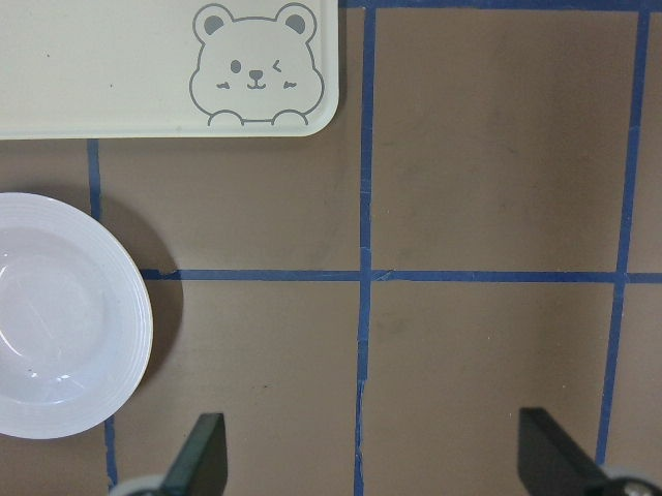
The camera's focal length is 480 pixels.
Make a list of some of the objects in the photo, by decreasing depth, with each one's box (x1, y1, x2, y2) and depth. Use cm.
white plate: [0, 193, 152, 439], 44.3 cm
white tray: [0, 0, 338, 138], 41.1 cm

